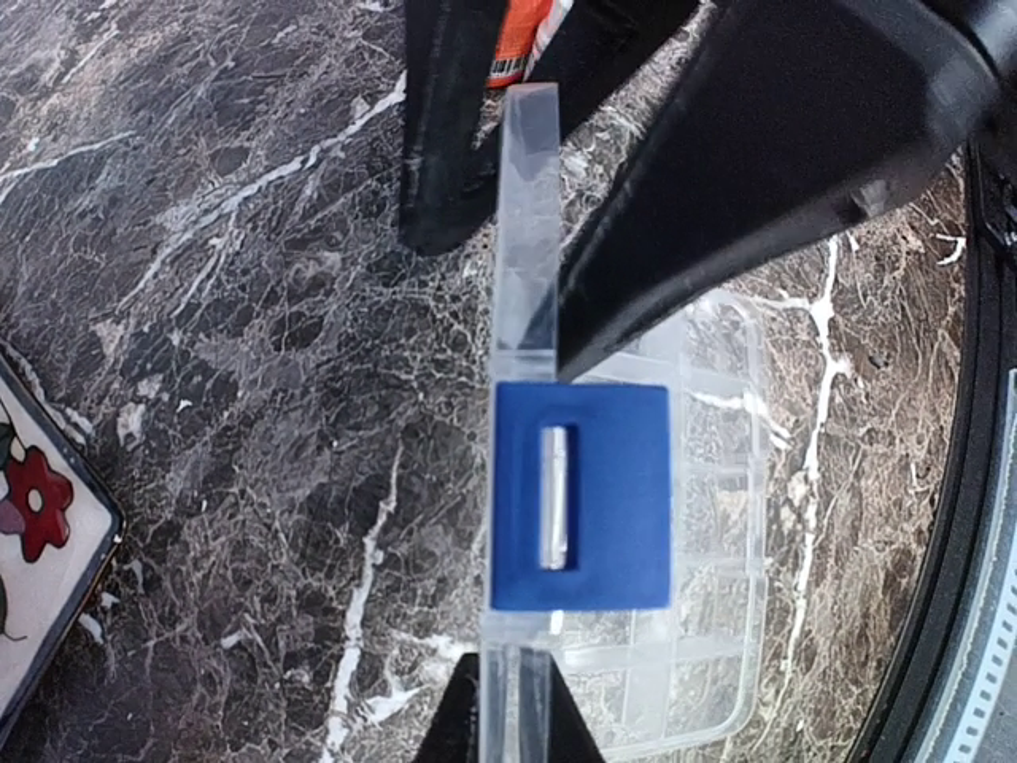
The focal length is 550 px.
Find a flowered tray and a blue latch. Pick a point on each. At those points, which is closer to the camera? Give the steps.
Flowered tray: at (61, 525), depth ~ 13.7 cm
Blue latch: at (615, 568), depth ~ 5.3 cm
Comparison: 5.3 < 13.7
Closer to the camera: blue latch
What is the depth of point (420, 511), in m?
0.173
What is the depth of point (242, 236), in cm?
18.6
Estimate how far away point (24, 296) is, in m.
0.164
